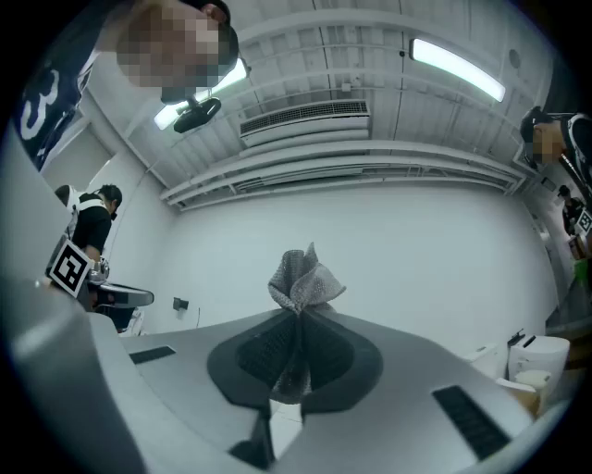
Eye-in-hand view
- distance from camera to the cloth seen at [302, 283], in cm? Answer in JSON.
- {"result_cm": 11}
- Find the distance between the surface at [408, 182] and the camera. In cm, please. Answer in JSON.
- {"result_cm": 148}
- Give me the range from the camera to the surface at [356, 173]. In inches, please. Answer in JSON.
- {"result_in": 65}
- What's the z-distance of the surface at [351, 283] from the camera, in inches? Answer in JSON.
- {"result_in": 43}
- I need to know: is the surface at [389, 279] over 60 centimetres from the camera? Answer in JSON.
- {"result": true}
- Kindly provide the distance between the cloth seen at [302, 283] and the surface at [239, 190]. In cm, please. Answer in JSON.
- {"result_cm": 227}
